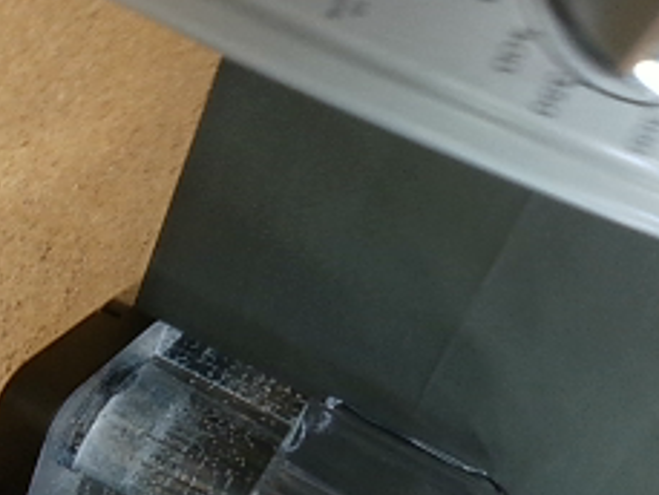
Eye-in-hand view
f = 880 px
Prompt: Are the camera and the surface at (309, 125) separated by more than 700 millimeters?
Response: No

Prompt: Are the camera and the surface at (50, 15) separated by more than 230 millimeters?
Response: Yes

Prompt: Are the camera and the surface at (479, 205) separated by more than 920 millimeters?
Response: No

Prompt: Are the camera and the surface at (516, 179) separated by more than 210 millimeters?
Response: No

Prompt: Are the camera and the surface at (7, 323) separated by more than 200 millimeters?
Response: Yes

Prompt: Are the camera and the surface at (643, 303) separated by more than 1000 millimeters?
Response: No

